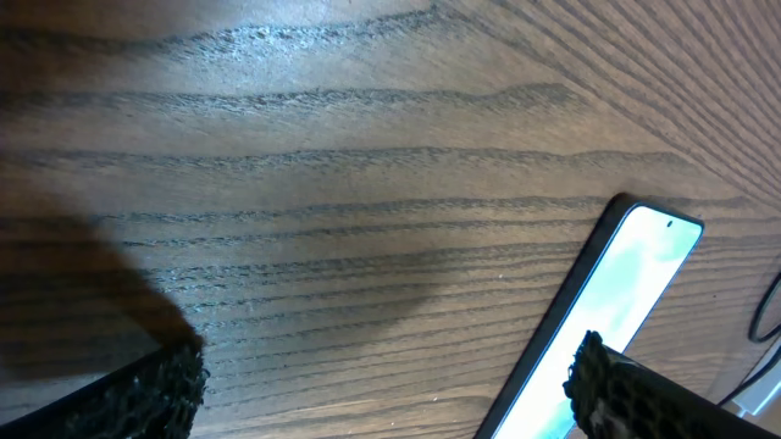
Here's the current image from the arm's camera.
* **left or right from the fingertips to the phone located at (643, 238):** Right
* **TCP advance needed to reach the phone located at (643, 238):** 0.07 m
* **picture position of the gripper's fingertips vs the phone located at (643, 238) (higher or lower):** Lower
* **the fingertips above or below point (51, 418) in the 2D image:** Above
